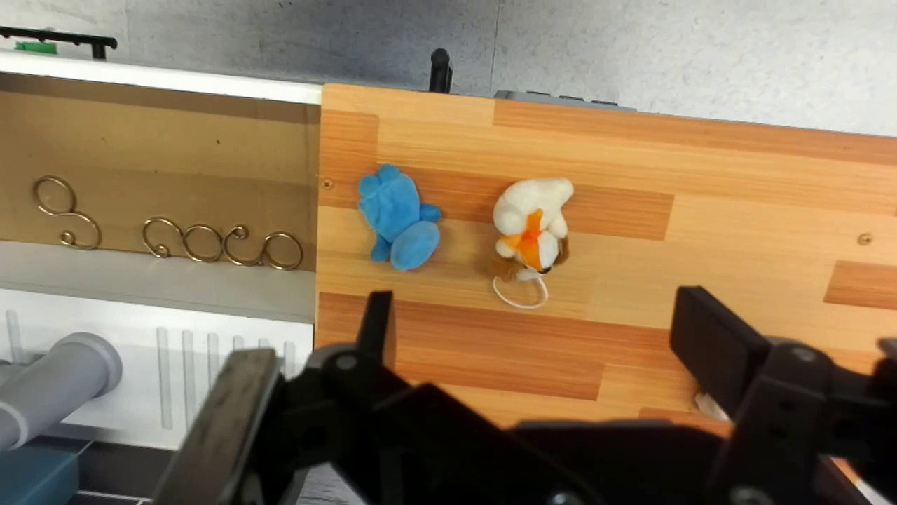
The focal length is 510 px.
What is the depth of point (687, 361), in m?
0.153
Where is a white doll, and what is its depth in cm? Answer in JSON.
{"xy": [530, 211], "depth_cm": 33.4}
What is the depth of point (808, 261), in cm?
35.6
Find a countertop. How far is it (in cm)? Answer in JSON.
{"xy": [742, 245], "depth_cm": 35.3}
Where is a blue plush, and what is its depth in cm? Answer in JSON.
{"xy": [395, 217], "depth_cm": 32.3}
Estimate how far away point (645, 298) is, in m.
0.365
